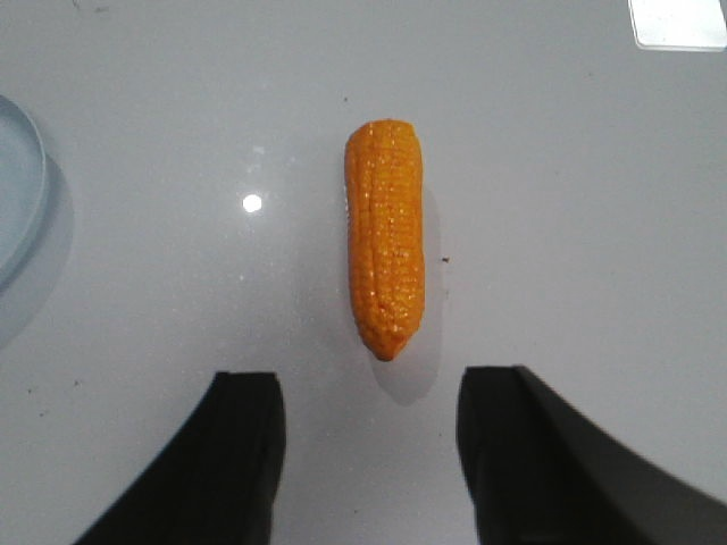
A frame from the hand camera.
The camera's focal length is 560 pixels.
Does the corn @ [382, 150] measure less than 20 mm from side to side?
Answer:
Nope.
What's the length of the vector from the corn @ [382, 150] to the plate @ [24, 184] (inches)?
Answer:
8.8
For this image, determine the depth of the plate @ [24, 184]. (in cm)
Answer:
34.6
